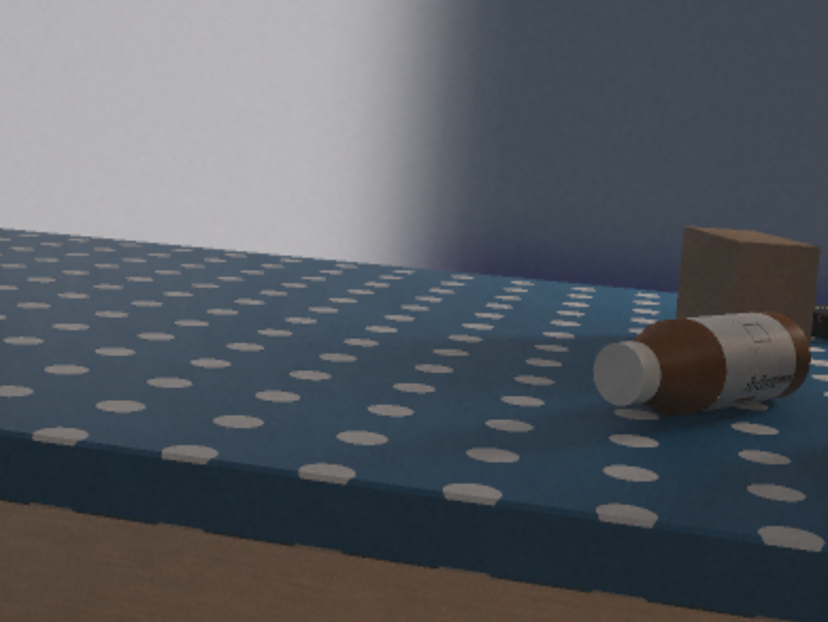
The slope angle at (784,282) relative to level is 90°.
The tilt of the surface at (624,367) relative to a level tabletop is 90°.
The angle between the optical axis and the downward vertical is 82°.
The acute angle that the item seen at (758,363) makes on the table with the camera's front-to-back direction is 46°.
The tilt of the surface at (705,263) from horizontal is 90°.
